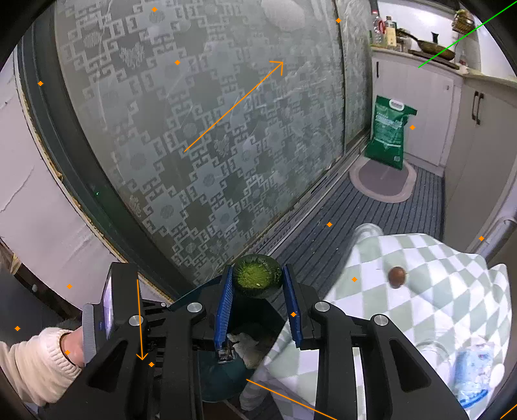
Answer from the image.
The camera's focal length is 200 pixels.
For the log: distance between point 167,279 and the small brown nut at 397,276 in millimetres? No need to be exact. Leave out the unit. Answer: 430
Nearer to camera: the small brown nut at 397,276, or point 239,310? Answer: small brown nut at 397,276
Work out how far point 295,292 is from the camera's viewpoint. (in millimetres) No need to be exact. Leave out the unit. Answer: 89
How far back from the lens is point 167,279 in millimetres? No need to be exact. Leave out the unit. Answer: 402
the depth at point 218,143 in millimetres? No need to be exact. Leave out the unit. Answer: 379
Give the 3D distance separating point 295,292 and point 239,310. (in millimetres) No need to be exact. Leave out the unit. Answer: 479
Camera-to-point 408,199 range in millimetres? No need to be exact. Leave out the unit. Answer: 796
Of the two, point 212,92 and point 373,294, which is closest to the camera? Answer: point 373,294
